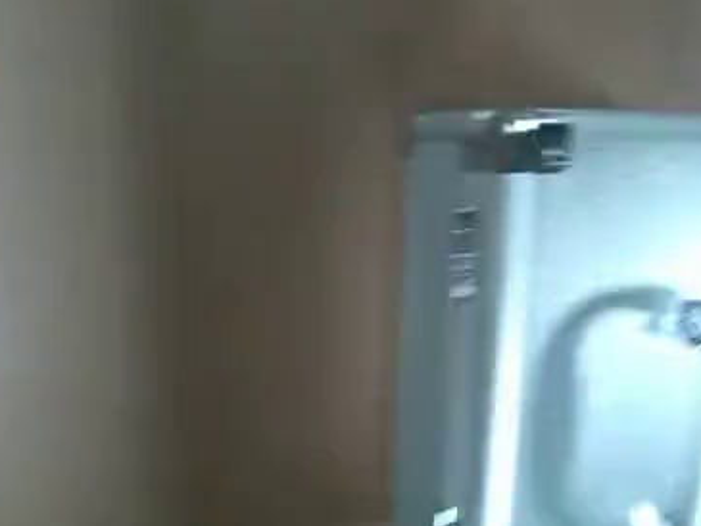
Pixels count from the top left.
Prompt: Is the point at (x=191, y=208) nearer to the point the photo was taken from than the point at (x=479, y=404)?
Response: no

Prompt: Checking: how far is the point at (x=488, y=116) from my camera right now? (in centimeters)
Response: 29.1 cm

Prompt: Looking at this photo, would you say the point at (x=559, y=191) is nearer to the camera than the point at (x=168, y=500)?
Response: yes

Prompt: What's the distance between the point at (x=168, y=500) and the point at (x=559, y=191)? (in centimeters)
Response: 29.3 cm

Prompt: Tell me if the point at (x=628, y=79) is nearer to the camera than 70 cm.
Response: yes

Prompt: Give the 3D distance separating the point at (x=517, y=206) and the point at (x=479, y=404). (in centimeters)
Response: 8.0 cm

